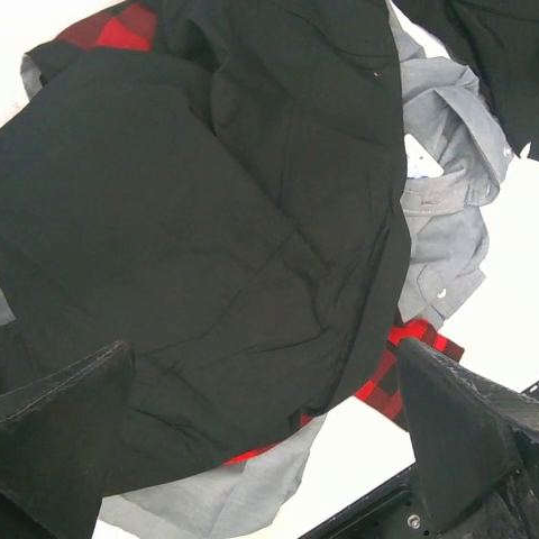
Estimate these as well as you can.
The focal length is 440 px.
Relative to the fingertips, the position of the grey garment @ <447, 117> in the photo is higher.
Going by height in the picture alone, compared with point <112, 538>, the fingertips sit higher.
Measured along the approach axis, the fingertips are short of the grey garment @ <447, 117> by 29.1 cm.
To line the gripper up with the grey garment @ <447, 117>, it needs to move 15.5 cm to the right.
